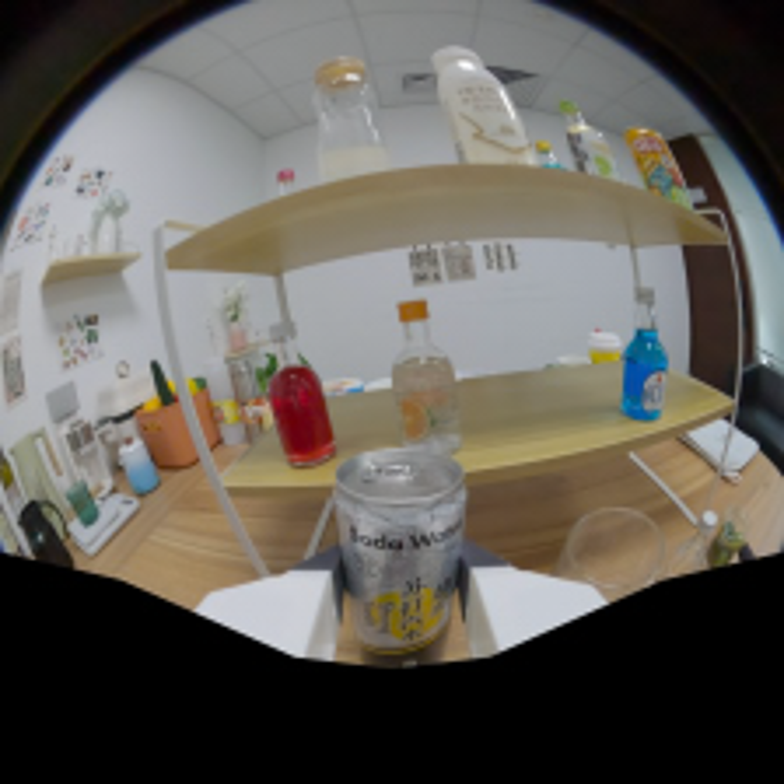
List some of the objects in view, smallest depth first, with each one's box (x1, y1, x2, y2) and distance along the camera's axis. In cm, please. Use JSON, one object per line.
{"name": "blue bottle", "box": [620, 287, 668, 420], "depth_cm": 16.0}
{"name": "clear bottle with orange cap", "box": [392, 301, 462, 455], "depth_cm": 17.5}
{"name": "red glass bottle", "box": [270, 322, 336, 466], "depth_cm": 19.0}
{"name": "orange storage box", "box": [136, 388, 220, 469], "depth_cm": 53.1}
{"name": "yellow cup with white lid", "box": [588, 329, 623, 364], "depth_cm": 55.4}

